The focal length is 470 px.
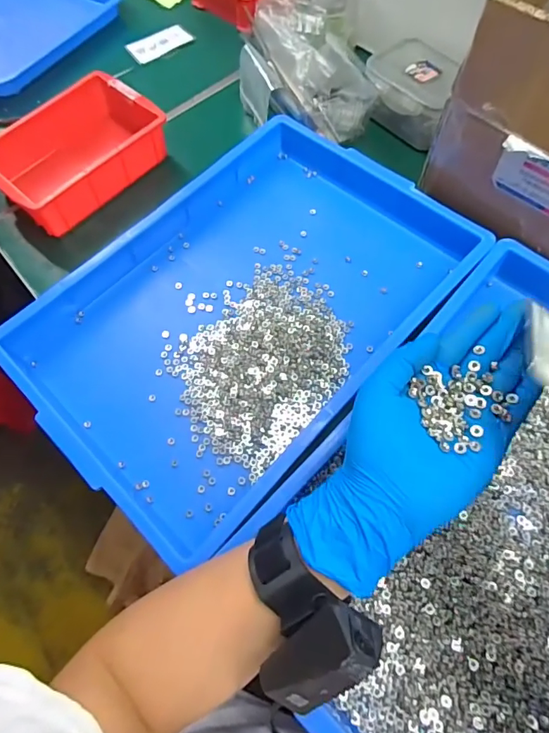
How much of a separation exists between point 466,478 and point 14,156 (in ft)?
1.947

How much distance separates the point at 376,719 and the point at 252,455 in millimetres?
205

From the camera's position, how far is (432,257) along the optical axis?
1.666 feet

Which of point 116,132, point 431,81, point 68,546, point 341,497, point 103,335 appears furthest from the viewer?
point 68,546

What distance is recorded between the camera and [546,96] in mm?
369

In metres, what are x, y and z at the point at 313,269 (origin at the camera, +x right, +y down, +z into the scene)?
(0.040, -0.106, 0.505)

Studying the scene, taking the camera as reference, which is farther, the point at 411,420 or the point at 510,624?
the point at 510,624

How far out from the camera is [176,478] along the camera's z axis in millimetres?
419

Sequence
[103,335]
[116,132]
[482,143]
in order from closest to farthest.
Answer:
[482,143] < [103,335] < [116,132]

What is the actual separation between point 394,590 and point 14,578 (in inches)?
43.79

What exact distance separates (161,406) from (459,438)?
26.9 centimetres

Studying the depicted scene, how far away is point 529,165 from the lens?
415 mm

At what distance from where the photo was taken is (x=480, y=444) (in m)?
0.281

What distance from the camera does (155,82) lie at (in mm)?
637

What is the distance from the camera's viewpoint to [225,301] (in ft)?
1.600

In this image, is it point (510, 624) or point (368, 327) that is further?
point (368, 327)

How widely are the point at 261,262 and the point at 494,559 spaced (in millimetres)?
343

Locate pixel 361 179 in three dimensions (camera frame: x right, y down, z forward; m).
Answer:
(0.096, -0.211, 0.524)

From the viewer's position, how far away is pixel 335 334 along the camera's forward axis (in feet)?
1.552

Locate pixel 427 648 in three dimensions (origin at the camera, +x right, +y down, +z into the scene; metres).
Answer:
(0.109, 0.203, 0.364)

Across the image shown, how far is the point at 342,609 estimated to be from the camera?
10.04 inches

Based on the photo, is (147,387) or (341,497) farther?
(147,387)

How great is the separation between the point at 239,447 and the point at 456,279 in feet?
0.844
